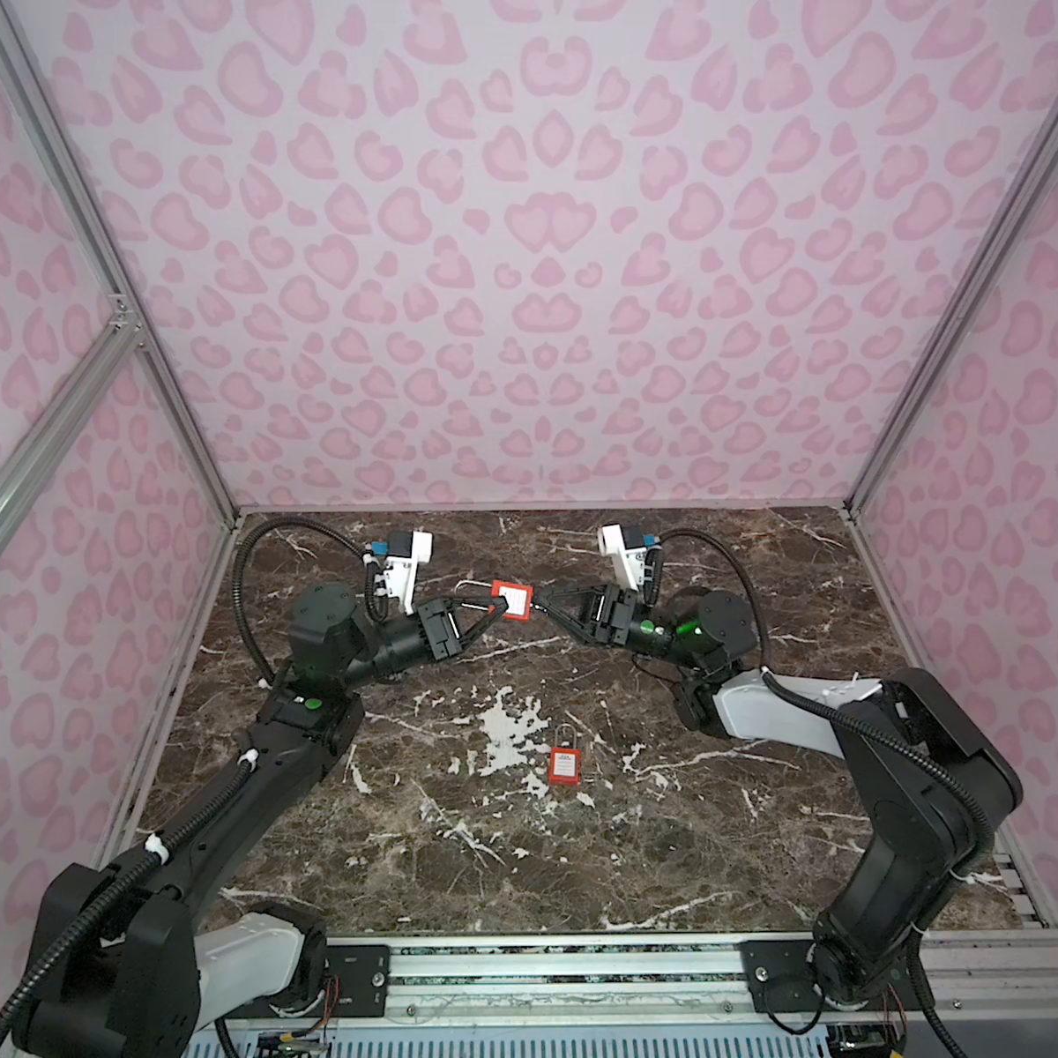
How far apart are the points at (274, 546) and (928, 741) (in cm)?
101.3
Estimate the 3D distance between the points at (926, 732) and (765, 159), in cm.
71.1
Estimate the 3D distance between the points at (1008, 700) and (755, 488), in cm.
52.2
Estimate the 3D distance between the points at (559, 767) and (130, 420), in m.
0.802
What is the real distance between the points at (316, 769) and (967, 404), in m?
1.032
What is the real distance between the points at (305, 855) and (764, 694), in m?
0.601
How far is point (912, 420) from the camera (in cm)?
108.9
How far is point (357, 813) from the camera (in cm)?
87.6
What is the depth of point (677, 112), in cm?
79.8
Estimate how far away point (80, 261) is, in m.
0.864
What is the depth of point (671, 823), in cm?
86.3
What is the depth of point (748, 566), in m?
1.141
